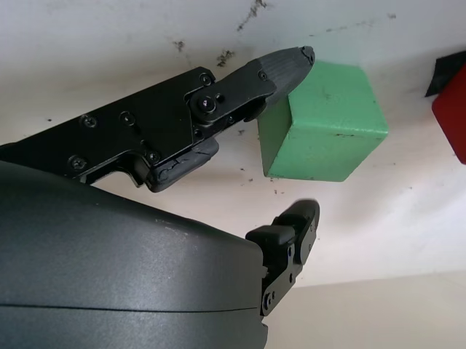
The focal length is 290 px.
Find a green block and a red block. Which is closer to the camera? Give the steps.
Green block: pixel (317, 134), depth: about 12.7 cm
Red block: pixel (448, 107), depth: about 16.9 cm
Comparison: 12.7 < 16.9
Closer to the camera: green block
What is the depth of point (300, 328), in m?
0.62
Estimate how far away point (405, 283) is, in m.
0.65
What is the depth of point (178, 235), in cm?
7.0
